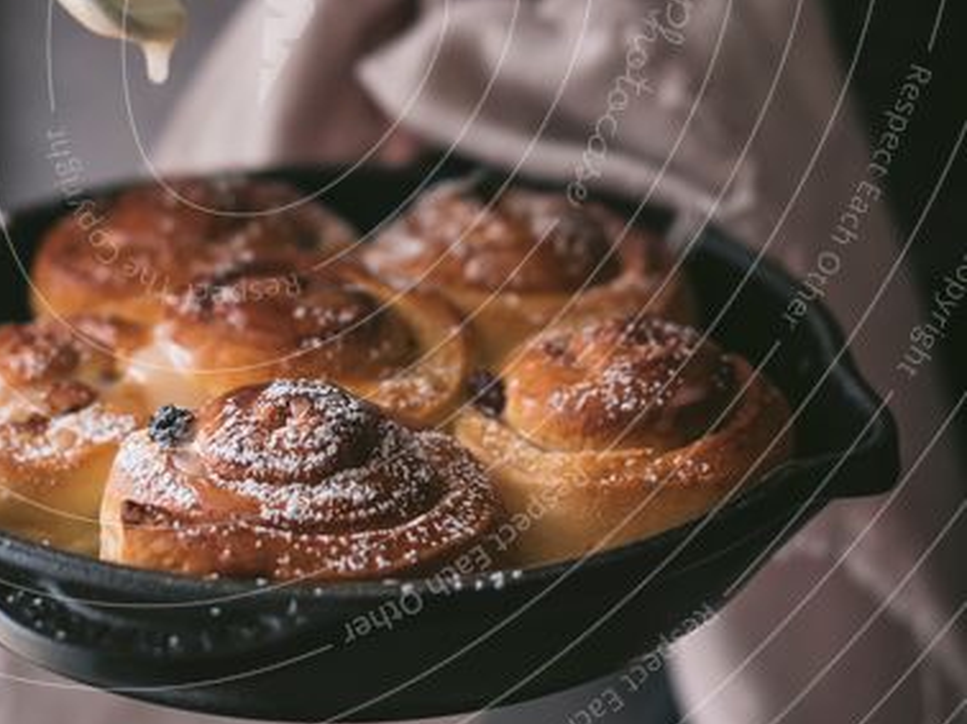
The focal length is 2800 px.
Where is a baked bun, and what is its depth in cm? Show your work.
Location: (295, 489)
Opposite edges: (106, 489), (495, 500)
Size in the image = sqrt((495 - 106)^2 + (500 - 489)^2) = 389 px
Physical size ≈ 8.7 cm
Distance = focal length * physical size / size in the image = 2800 * 8.7 / 389 = 62.6 cm
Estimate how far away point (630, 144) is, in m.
0.88
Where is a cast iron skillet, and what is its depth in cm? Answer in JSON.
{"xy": [338, 617], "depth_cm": 58.5}
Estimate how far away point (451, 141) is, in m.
0.88
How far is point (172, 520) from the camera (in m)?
0.62
